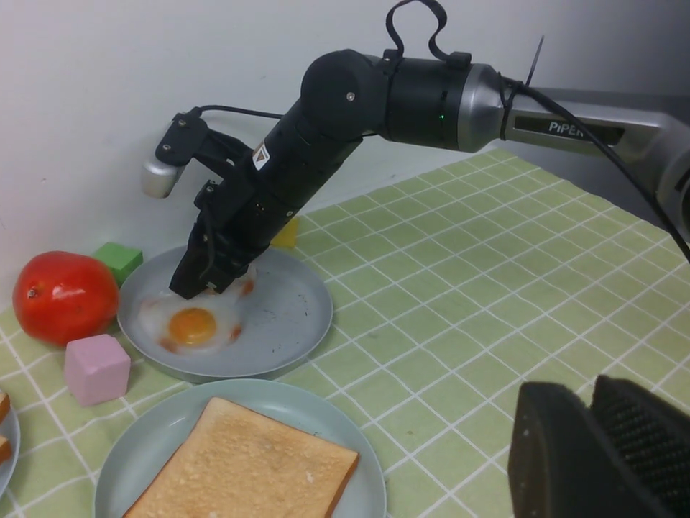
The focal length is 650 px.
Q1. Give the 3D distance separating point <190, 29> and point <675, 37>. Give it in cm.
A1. Straight line: 104.7 cm.

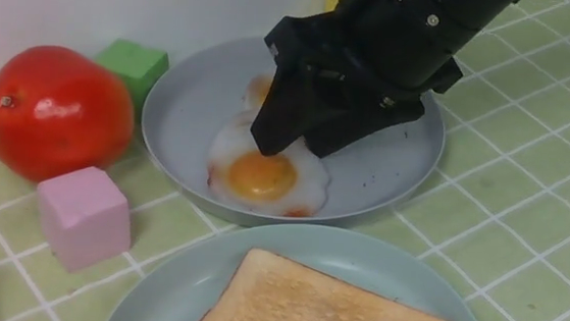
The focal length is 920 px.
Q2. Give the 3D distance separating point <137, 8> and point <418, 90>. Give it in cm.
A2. Straight line: 22.1 cm.

